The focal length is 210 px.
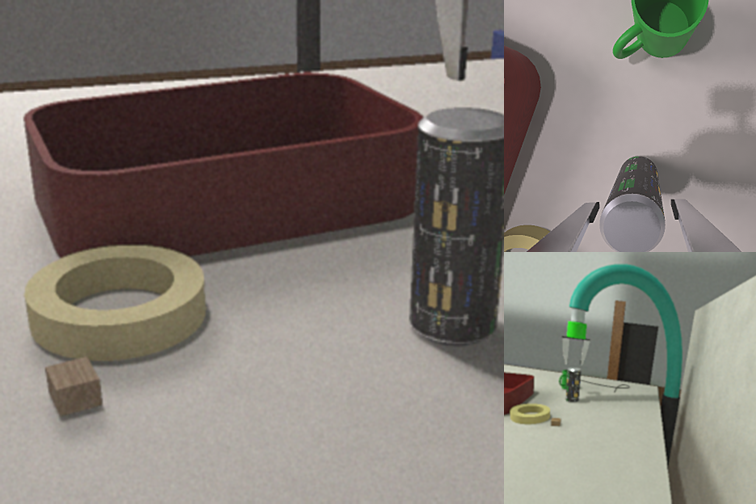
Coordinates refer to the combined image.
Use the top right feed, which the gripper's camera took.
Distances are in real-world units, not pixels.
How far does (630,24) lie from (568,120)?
15.4 centimetres

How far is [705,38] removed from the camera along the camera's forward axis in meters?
0.27

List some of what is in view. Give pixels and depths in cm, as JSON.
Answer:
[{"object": "mug", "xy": [663, 15], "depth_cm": 26.7}, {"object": "can", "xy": [634, 209], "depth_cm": 15.9}]

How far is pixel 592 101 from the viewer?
290 millimetres

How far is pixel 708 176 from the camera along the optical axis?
285 mm

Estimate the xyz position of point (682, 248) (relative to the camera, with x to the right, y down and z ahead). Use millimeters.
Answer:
(79, 184, 299)

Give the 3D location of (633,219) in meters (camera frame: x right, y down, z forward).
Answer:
(0.003, 0.073, 0.160)

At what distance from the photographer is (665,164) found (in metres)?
0.29

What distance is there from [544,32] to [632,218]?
258 millimetres

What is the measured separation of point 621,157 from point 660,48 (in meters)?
0.15

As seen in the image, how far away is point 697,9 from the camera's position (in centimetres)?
21.7

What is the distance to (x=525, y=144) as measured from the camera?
0.996 feet

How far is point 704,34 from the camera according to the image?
269 mm

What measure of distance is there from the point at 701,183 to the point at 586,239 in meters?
0.19

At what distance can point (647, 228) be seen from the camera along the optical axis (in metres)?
0.16
